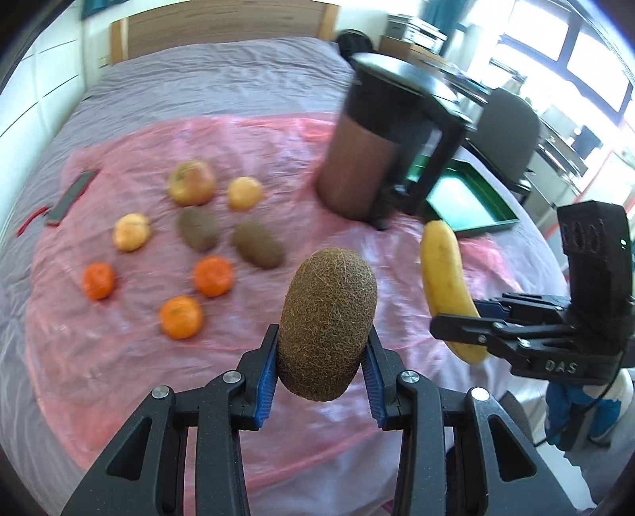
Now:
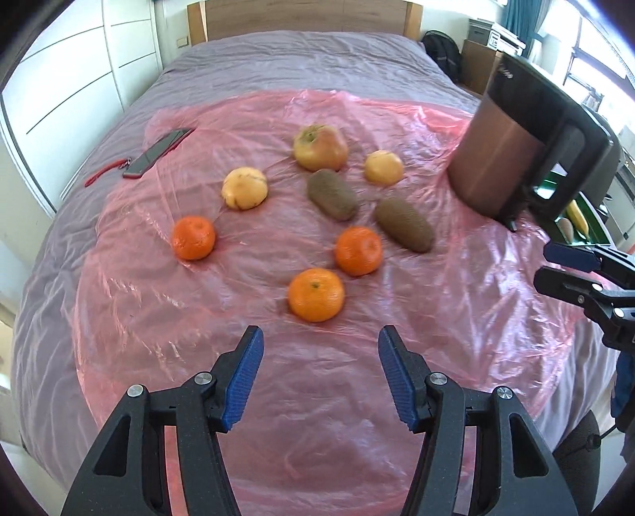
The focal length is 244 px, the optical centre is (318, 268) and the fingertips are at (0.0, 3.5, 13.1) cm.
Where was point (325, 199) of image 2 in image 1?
[190, 233]
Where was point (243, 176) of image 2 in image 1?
[127, 223]
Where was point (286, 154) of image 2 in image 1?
[166, 192]
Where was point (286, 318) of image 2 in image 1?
[163, 338]
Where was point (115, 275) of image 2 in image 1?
[49, 318]
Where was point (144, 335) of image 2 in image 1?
[76, 364]
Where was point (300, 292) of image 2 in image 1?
[167, 317]
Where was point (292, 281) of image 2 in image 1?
[161, 309]
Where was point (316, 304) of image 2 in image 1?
[178, 326]
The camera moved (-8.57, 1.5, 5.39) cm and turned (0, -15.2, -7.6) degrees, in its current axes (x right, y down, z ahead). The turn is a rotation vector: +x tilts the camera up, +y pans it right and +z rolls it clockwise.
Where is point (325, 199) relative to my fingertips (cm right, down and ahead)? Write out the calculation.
Match in image 1: (190, 233)
Lens distortion: too large to triangulate
Estimated depth ≈ 25.3 cm
Right of the camera ≈ 0.7 cm
Down from the camera ≈ -7.4 cm
From the fingertips = (right, down, depth) − fingertips = (0.7, -7.4, 25.3) − (0.0, 3.5, 13.1) = (0.7, -10.9, 12.2) cm
If I closed now, would that point be between the fingertips? no
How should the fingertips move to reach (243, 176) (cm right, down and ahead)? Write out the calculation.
Match in image 1: (127, 223)
Lens distortion: too large to triangulate
Estimated depth ≈ 24.8 cm
Right of the camera ≈ -8.3 cm
Down from the camera ≈ -10.2 cm
From the fingertips = (right, down, depth) − fingertips = (-8.3, -10.2, 24.8) − (0.0, 3.5, 13.1) = (-8.3, -13.7, 11.7) cm
If I closed now, would that point be between the fingertips? no
